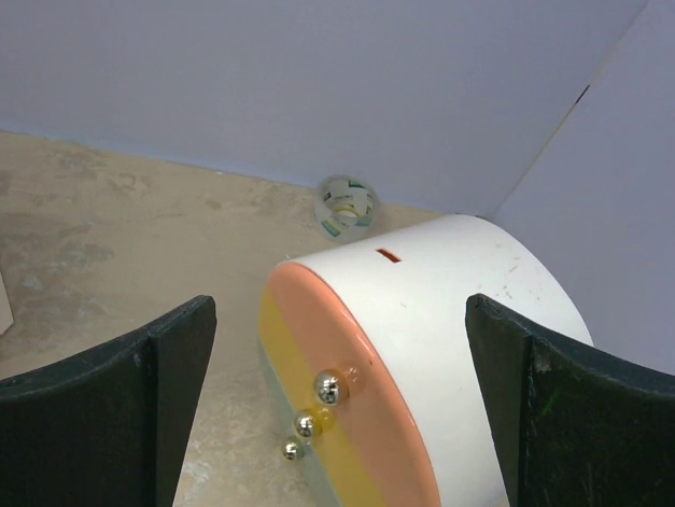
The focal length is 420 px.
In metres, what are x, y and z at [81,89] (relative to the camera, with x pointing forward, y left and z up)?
(0.573, 0.347, 0.221)

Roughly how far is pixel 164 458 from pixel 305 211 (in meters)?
0.548

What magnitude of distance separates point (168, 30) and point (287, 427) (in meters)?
0.476

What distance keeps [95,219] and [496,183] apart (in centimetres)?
58.9

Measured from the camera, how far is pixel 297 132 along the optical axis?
61.6cm

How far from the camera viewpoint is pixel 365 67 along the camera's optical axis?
53.9 centimetres

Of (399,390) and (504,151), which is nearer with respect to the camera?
(399,390)

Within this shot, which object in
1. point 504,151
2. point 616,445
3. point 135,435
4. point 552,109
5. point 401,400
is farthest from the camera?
point 504,151

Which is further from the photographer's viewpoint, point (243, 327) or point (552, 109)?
point (552, 109)

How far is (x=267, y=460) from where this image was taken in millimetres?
419

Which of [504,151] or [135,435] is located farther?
[504,151]

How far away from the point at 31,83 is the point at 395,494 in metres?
0.663

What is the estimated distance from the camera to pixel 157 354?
10.4 centimetres

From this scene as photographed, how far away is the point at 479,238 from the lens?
0.323 meters

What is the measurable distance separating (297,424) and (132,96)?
0.501 metres

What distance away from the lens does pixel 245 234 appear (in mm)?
592

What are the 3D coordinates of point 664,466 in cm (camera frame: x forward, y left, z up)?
(5.9, -4.7, -3.1)

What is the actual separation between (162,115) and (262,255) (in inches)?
9.72

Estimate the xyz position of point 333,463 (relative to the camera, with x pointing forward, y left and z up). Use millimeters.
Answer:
(314, 3, -158)

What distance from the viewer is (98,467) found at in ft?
0.260

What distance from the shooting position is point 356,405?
0.258 m

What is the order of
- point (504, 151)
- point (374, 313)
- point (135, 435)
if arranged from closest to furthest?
point (135, 435), point (374, 313), point (504, 151)

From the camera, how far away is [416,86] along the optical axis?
558 millimetres
